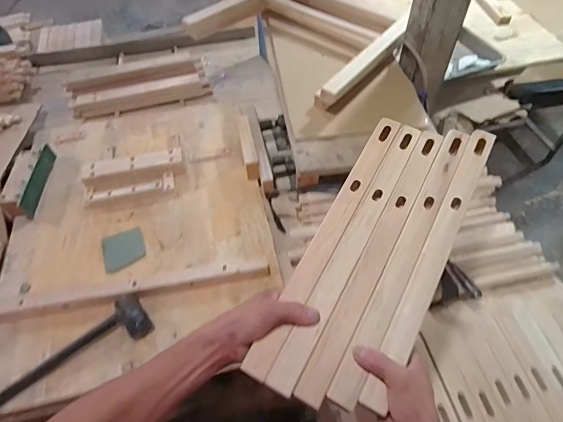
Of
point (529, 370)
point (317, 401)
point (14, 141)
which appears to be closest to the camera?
point (317, 401)

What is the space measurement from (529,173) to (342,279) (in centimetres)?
200.3

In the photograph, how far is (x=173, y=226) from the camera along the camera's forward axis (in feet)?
2.98

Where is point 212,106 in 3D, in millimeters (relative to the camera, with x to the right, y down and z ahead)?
(-218, -332, 1215)

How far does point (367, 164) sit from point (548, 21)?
1.74 m

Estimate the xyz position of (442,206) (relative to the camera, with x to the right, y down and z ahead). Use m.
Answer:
(0.225, -0.006, 0.515)

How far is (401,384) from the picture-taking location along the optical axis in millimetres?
398

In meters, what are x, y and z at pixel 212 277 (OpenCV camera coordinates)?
(-0.145, 0.140, 0.792)

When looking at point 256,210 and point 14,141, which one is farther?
point 14,141

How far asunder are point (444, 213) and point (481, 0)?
4.759 feet

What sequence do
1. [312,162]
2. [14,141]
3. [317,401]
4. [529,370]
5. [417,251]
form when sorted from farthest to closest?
[14,141] > [312,162] > [529,370] > [417,251] > [317,401]

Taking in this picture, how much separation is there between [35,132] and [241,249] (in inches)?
29.69

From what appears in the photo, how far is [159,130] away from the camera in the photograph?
111.8cm

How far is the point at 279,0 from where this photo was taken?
45.01 inches

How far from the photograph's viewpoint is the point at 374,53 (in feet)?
3.04

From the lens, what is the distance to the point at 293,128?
871 mm

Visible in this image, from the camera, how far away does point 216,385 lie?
112.9 centimetres

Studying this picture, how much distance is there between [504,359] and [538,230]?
1454mm

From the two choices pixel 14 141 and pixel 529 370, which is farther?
pixel 14 141

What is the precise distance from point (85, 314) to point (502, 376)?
778 millimetres

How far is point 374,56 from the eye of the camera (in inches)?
36.33

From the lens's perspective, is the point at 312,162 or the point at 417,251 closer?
the point at 417,251

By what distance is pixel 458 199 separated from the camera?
0.52m
